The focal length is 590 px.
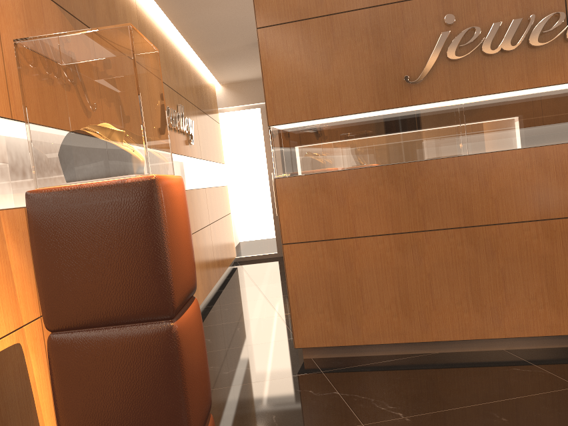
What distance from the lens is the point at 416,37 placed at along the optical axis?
4.29 metres

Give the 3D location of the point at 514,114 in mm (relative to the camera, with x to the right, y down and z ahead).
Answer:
(1609, -690, 4209)

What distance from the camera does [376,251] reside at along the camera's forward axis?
447cm

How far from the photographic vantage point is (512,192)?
4245mm

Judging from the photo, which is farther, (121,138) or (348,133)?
(348,133)

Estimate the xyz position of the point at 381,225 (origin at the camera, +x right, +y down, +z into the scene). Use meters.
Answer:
(0.72, 0.09, 4.44)

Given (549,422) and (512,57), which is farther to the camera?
(512,57)

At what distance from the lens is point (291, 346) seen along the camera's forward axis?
509cm

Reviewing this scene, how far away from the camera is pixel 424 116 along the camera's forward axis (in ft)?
14.2

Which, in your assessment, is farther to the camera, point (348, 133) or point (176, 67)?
point (176, 67)

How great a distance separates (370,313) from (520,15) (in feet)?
7.75

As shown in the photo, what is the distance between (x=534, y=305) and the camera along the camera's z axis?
14.0 feet

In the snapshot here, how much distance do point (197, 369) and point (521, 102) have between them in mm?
3152

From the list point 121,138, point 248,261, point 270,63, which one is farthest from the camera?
point 248,261

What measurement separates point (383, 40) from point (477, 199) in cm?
134

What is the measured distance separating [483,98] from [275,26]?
161cm

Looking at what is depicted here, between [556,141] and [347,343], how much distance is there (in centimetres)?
209

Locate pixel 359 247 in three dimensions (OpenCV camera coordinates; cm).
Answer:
(57, 26, 449)

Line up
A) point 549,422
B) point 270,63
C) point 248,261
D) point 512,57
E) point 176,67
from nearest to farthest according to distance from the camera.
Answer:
point 549,422 < point 512,57 < point 270,63 < point 176,67 < point 248,261

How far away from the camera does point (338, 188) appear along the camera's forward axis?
449 cm

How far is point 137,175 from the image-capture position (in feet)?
6.40

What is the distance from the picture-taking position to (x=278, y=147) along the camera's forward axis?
180 inches

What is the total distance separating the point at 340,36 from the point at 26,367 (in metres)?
3.13
